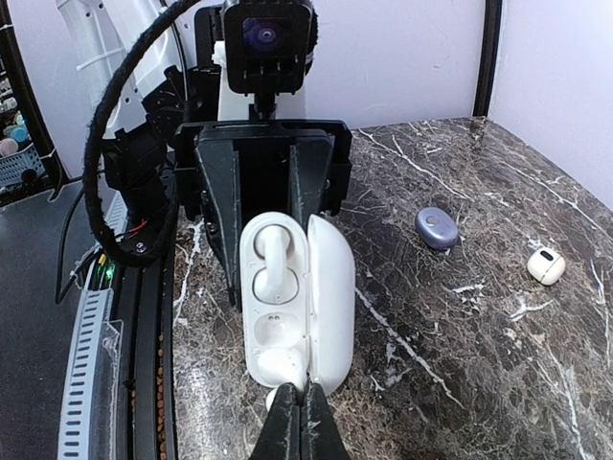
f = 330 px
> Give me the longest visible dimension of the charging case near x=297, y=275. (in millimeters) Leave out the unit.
56
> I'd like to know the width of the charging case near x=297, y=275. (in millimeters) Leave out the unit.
39
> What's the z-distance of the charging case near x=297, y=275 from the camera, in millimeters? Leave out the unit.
113
